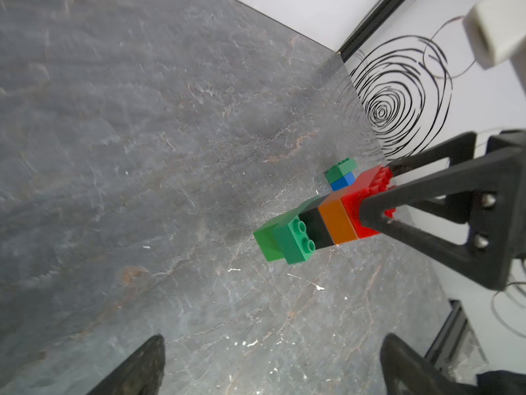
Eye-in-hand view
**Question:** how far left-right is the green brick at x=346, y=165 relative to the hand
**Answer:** 14.0 cm right.

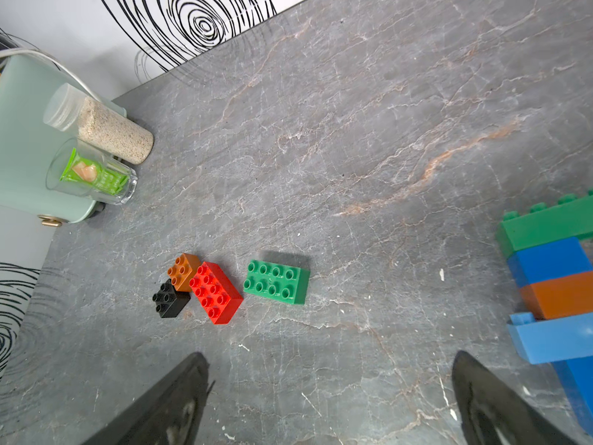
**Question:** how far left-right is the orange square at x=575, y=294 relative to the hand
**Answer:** 13.7 cm right.

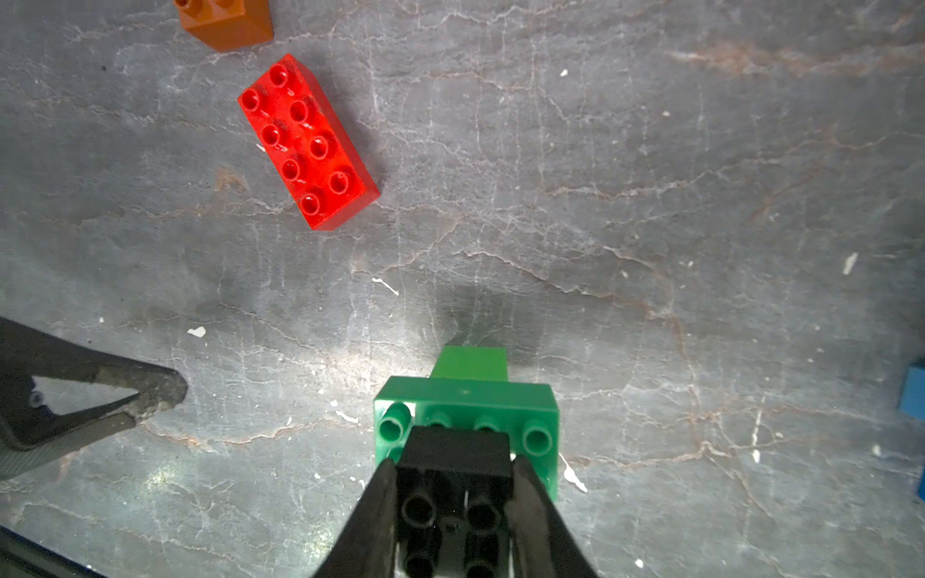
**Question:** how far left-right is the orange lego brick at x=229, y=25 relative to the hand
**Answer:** 10.1 cm left.

